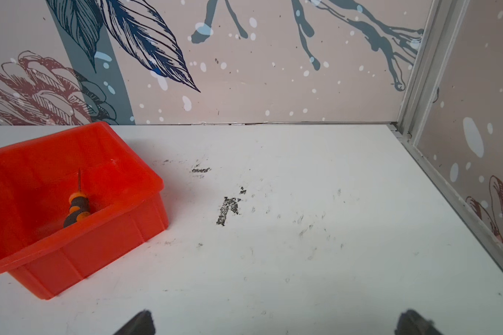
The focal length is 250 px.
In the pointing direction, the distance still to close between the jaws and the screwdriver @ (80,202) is 7.1 inches.
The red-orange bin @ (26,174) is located 14.9 inches from the end effector's fingertips.
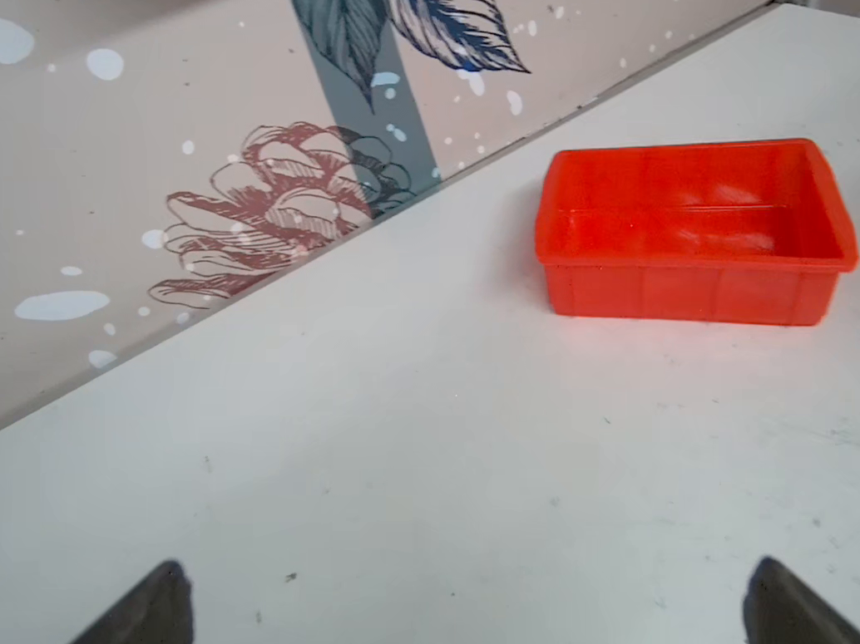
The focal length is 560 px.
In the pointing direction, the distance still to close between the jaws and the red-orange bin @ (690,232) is 14.0 inches.
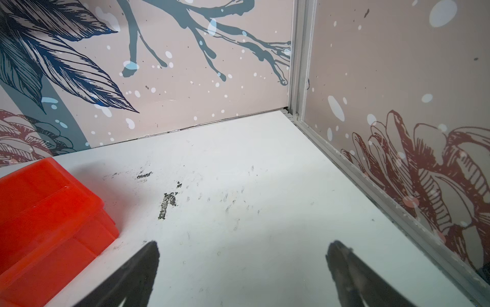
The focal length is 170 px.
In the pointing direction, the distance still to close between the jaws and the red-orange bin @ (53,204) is 6.0 inches.
